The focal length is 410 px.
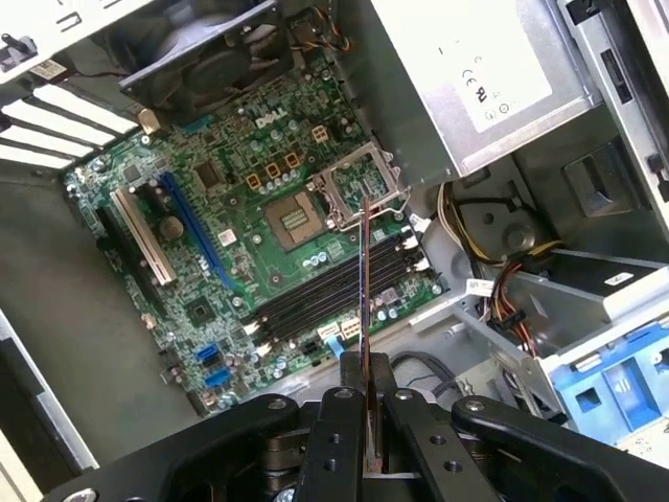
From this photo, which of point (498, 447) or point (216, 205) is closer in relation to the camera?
point (498, 447)

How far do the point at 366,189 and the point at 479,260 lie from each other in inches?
4.55

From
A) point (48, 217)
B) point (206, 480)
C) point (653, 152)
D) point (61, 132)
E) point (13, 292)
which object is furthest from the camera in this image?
point (48, 217)

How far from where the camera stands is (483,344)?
0.34 meters

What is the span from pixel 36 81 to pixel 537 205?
371 millimetres

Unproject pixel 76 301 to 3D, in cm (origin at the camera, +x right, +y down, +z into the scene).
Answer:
(-18.8, 3.3, 29.7)

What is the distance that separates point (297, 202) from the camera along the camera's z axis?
0.35m

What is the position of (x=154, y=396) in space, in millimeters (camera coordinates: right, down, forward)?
(-144, 112, 325)

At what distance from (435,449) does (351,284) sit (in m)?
0.27

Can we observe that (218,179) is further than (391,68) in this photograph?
Yes

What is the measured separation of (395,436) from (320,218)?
261mm

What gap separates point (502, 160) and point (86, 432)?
37.0cm

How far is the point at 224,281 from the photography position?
0.35 m

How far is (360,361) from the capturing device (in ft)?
0.52

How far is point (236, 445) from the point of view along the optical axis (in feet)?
0.32

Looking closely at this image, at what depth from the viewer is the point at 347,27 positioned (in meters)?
0.26

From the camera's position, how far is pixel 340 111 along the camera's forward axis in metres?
0.34

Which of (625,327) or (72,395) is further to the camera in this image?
(72,395)

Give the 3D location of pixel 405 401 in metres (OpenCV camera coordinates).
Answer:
(0.020, 0.041, 0.116)

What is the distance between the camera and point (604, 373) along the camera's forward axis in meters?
0.21

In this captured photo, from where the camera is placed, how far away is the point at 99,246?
1.143 feet

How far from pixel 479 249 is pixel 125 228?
0.998 feet

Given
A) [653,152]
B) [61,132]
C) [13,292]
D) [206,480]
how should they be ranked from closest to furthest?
[206,480]
[653,152]
[13,292]
[61,132]
